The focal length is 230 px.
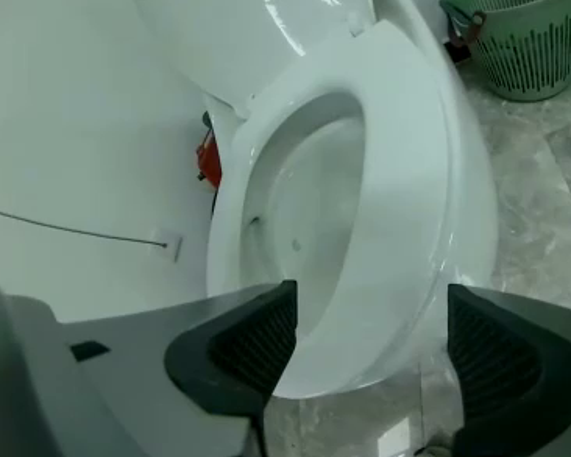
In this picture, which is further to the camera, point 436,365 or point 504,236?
point 436,365

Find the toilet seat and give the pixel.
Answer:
(411, 177)

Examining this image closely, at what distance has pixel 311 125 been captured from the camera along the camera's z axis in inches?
14.73

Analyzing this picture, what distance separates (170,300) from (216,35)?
74.3 centimetres

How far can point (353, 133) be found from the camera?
35.7 cm

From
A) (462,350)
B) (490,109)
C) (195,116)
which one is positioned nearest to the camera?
(462,350)

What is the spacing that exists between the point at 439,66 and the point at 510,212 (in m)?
0.42

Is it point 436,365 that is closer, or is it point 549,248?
point 549,248

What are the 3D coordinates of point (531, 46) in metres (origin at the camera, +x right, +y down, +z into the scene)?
(0.435, -0.325, 0.188)

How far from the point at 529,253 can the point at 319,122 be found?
1.611 feet

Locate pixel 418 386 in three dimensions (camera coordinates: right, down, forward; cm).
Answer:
(26.4, 37.4, 44.9)

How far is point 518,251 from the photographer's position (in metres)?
0.33

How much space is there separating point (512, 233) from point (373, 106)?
0.43 meters

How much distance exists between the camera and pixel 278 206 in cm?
42.9

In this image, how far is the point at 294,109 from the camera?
12.78 inches

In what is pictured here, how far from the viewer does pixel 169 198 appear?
32.95 inches

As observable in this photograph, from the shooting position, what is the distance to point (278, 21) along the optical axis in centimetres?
27.4

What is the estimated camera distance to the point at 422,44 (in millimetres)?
155
